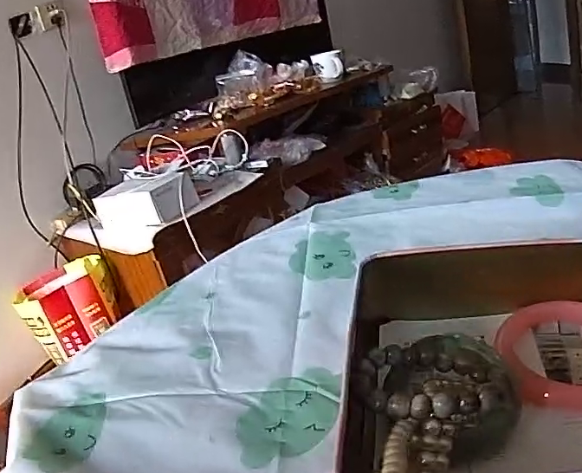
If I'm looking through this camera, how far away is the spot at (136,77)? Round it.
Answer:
About 145 cm
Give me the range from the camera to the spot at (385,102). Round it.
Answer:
About 188 cm
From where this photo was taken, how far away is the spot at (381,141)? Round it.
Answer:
About 185 cm
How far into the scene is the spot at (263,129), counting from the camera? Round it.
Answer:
About 160 cm
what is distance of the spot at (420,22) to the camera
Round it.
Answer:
About 269 cm
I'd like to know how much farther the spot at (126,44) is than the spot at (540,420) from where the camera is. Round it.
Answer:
About 114 cm
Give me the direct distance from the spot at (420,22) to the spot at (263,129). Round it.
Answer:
About 157 cm
